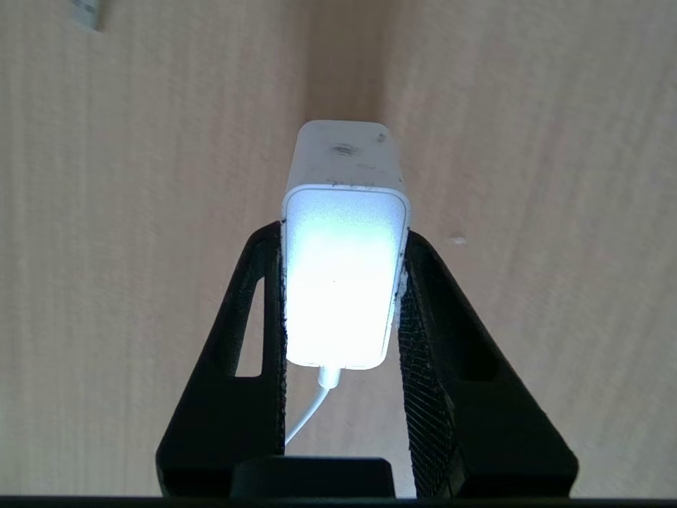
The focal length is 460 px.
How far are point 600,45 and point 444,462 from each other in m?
0.144

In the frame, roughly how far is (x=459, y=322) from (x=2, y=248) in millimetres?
206

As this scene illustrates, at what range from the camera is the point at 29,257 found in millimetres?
197

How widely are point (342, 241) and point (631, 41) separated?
121mm

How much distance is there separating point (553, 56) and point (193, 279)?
0.517 feet

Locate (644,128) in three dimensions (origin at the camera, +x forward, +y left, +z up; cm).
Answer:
(15.7, -9.8, 4.0)

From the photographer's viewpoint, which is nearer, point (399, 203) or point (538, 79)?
point (399, 203)

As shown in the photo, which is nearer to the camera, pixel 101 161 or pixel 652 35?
pixel 652 35

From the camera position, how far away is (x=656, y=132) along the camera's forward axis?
0.156 meters

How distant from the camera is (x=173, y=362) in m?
0.202

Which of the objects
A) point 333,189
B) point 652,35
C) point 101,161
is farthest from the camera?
point 101,161

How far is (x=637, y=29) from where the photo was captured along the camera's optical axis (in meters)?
0.153

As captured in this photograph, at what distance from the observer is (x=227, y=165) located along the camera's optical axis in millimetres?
179

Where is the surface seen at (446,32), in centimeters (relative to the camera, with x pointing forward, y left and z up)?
(15.7, -3.6, 7.4)

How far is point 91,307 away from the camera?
20.2 cm

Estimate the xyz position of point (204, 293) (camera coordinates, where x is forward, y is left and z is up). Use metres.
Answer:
(0.195, 0.059, -0.017)

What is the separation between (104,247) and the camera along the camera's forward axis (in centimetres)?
19.3

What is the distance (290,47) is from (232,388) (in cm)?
13.0

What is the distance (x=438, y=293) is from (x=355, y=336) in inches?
0.98

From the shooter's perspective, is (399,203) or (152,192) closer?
(399,203)

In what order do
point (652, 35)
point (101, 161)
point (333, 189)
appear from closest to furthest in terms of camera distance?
point (333, 189) < point (652, 35) < point (101, 161)

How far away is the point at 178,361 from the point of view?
0.660ft

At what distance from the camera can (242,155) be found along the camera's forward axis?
17.8cm
